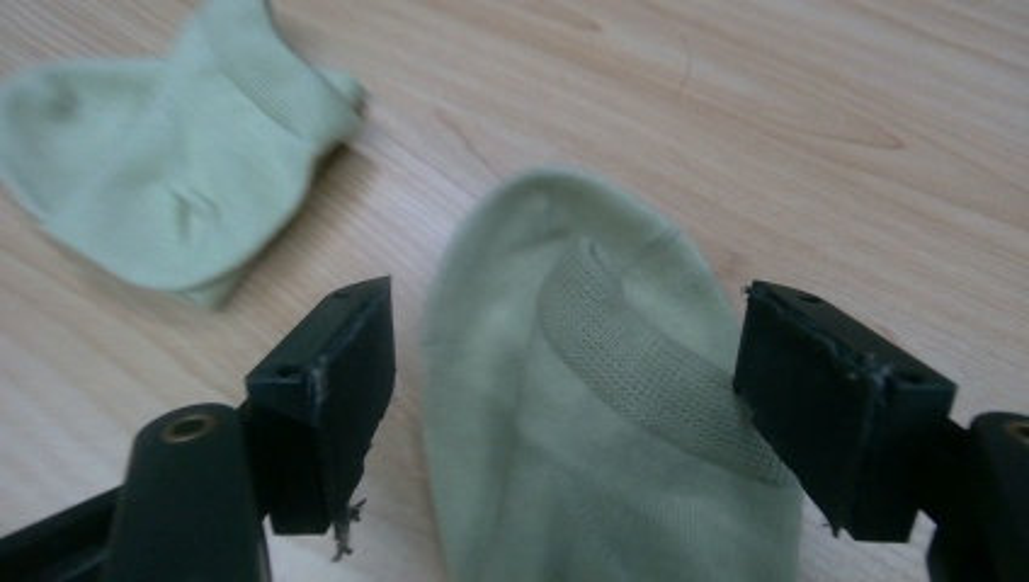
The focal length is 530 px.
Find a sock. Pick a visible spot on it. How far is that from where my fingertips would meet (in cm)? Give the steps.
Where the fingertips would meet: at (555, 321), depth ≈ 11.2 cm
Sock: at (612, 478), depth ≈ 9.1 cm
Ahead = object depth - fingertip depth = 9.1 - 11.2 = -2.1 cm
Right of the fingertips ≈ 0.8 cm
Down from the fingertips ≈ 2.6 cm
Distance = sqrt(ahead^2 + right^2 + down^2) = sqrt((-2.1)^2 + 0.8^2 + 2.6^2) = 3.4 cm
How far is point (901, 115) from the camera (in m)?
0.158
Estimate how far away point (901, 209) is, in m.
0.145
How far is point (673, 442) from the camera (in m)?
0.092
